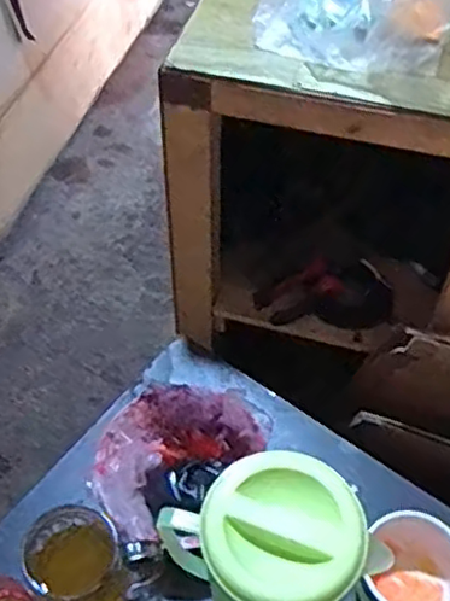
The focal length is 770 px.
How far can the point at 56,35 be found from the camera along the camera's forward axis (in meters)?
2.05

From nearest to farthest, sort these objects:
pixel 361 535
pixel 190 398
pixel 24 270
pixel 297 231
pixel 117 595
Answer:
pixel 361 535 < pixel 117 595 < pixel 190 398 < pixel 297 231 < pixel 24 270

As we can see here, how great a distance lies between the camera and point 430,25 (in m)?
0.62

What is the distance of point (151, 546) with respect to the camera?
62.1cm

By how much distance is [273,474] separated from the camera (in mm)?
530

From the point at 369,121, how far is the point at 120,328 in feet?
4.09

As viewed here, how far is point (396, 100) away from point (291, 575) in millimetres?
375

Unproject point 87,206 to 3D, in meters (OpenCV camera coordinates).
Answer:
(-0.378, -0.257, 2.083)

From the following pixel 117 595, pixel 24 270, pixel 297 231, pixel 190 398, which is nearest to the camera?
pixel 117 595

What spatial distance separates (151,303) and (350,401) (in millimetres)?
982

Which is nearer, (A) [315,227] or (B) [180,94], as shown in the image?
(B) [180,94]

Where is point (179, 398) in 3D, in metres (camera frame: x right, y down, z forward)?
(-0.044, 0.094, 0.735)

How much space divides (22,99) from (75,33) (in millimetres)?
327

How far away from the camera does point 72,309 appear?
184.9cm

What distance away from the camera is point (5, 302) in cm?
188.4

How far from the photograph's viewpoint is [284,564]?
502 mm

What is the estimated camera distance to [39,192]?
2032mm

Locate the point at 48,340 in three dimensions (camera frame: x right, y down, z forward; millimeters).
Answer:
(-422, 97, 1813)

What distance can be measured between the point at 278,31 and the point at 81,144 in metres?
1.67

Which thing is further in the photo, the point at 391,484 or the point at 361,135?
the point at 391,484

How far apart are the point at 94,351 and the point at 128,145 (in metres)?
0.64

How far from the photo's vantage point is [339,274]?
3.019ft

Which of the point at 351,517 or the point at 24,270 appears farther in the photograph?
the point at 24,270
